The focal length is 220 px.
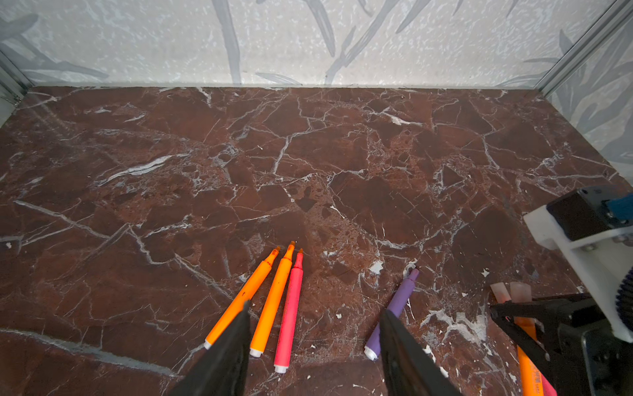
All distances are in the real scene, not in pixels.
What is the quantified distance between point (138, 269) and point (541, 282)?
536 millimetres

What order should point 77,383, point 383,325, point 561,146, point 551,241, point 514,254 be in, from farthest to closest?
1. point 561,146
2. point 514,254
3. point 77,383
4. point 551,241
5. point 383,325

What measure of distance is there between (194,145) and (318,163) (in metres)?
0.208

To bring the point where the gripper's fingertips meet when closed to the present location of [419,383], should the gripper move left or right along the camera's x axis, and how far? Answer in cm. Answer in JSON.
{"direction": "right", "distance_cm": 2.9}

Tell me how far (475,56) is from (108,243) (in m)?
0.778

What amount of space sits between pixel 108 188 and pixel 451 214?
1.687 ft

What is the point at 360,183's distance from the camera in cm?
36.6

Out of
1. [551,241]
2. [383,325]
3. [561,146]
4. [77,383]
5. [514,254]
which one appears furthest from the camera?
[561,146]

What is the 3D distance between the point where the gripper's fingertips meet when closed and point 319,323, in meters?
0.186

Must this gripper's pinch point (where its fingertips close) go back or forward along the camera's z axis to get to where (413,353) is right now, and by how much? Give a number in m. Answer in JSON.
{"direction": "back", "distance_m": 0.025}

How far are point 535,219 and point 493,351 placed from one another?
0.177 m

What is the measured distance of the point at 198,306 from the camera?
0.834 ft

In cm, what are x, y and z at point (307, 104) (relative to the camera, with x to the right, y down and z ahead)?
(-1.7, -17.4, 45.1)

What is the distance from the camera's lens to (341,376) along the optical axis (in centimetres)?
23.6

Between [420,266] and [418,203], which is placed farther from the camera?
[418,203]

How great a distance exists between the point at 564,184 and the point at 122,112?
2.674ft

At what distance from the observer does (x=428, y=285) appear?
295 mm

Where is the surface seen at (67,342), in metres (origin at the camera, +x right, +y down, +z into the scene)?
(-0.254, 0.139, 0.227)

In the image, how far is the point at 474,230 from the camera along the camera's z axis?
345mm

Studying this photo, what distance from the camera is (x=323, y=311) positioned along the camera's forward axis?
0.872ft

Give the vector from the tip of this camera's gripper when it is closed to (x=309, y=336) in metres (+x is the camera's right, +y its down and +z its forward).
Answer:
(-0.006, 0.096, 0.157)

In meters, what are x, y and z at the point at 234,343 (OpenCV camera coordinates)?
(-0.028, 0.047, 0.076)

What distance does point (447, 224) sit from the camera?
0.345 metres

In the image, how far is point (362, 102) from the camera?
1.551ft

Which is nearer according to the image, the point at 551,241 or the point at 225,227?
the point at 551,241

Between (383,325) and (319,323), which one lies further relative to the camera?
(319,323)

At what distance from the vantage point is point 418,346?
0.073 m
